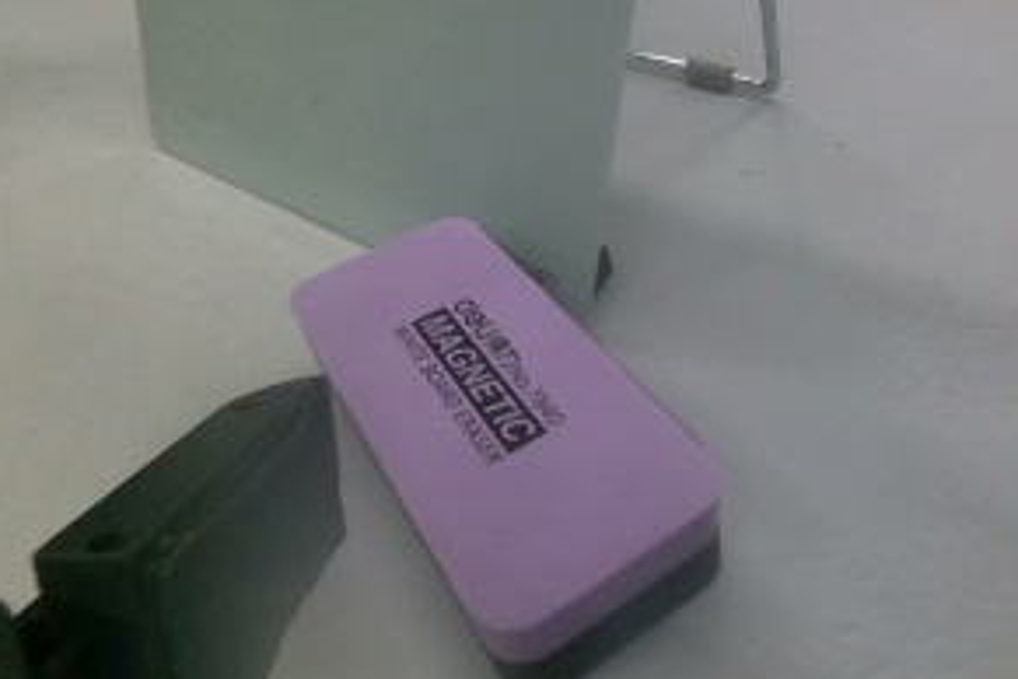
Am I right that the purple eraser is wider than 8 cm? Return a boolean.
false

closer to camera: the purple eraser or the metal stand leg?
purple eraser

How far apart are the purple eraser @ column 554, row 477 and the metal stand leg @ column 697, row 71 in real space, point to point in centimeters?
20.7

